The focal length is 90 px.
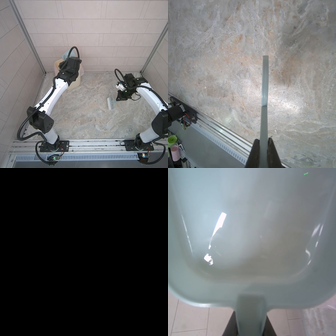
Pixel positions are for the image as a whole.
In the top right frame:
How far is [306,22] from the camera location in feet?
0.592

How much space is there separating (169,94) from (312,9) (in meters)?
0.699

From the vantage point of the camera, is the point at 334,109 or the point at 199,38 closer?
the point at 334,109

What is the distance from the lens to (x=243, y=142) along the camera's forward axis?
0.360 meters

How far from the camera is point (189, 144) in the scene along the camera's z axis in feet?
2.039

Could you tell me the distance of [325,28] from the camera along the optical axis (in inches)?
6.60

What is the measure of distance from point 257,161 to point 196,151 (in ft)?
2.351

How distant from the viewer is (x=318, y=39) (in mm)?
176

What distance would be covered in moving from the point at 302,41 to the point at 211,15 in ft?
0.847

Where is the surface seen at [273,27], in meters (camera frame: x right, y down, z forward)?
(0.049, -0.116, 0.214)

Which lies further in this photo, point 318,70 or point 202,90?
point 202,90

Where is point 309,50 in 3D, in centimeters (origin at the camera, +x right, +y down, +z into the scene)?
(11.9, -6.4, 18.7)

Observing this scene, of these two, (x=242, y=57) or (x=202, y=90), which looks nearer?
(x=242, y=57)

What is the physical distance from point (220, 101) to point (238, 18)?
260 mm

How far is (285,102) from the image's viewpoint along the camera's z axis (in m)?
0.238

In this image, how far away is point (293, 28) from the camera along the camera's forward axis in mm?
194

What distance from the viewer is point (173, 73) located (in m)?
0.483

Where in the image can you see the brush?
[265,87]
